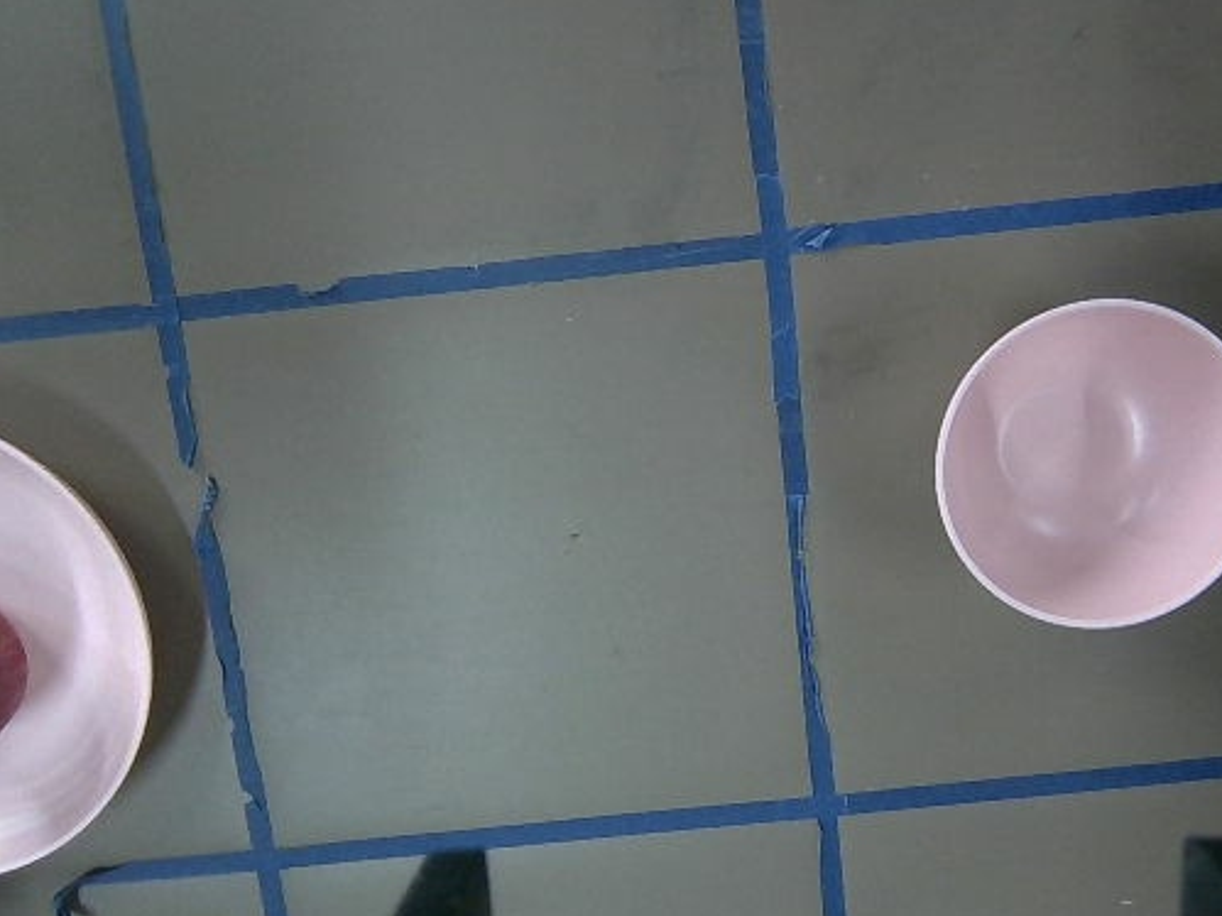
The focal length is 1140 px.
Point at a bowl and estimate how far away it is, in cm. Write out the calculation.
Position in the image: (1100, 451)
Edge pixels: (1103, 300), (1103, 628)
Apparent span = 628 - 300 = 328 px
Physical span ~ 11.9 cm
Depth = focal length * physical span / apparent span = 1140 * 11.9 / 328 = 41.4 cm
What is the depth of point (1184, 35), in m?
0.43
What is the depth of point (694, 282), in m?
0.45
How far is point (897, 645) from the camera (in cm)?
47.1
